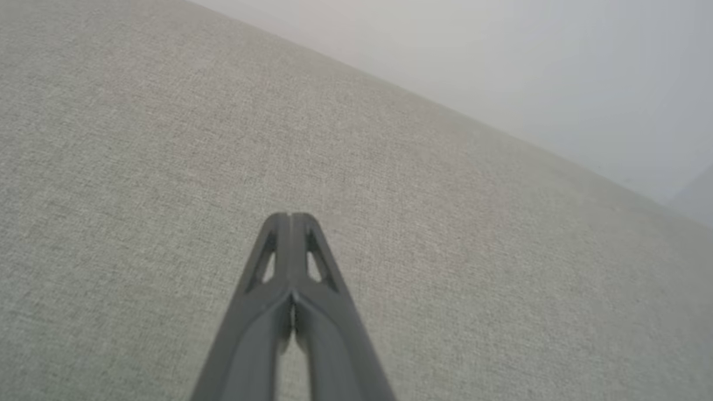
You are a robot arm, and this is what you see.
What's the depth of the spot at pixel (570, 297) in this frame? 313 millimeters
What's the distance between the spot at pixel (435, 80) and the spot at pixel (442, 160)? 363 millimeters
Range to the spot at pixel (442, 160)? 368 millimeters
